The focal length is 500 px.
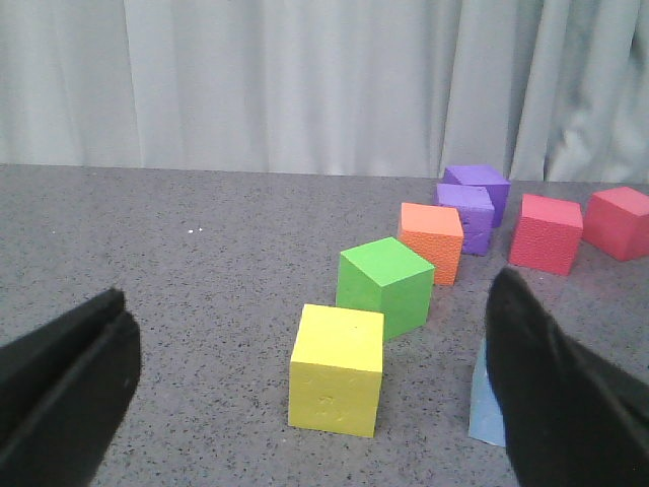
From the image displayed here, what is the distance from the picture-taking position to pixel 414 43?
0.67 m

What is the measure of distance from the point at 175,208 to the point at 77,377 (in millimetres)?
579

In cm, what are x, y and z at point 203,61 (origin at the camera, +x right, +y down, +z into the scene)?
(-16.5, -21.6, 67.7)

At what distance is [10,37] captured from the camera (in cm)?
66.1

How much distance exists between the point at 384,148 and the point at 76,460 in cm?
69.3

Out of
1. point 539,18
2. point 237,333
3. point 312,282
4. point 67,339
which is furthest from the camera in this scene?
point 539,18

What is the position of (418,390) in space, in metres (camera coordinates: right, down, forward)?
(0.072, 0.131, 0.386)

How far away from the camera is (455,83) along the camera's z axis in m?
0.69

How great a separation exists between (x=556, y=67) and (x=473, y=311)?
1.322ft

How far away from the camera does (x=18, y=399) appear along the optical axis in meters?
0.06

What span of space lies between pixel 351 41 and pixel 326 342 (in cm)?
46.5

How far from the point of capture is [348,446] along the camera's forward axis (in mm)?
339

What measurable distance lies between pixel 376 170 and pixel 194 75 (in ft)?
0.97

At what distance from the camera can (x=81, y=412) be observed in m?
0.08

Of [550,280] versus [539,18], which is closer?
[550,280]

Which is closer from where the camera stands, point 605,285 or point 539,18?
point 605,285

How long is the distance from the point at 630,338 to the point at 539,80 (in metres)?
0.38

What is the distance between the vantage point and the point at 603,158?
76.3 cm

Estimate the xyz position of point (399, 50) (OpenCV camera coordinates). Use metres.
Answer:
(0.100, -0.231, 0.676)

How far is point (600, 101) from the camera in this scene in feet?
2.35

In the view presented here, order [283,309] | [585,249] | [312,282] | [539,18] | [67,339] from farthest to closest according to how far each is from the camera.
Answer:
[539,18]
[585,249]
[312,282]
[283,309]
[67,339]

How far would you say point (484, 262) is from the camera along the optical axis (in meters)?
0.56

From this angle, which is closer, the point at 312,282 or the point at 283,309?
the point at 283,309
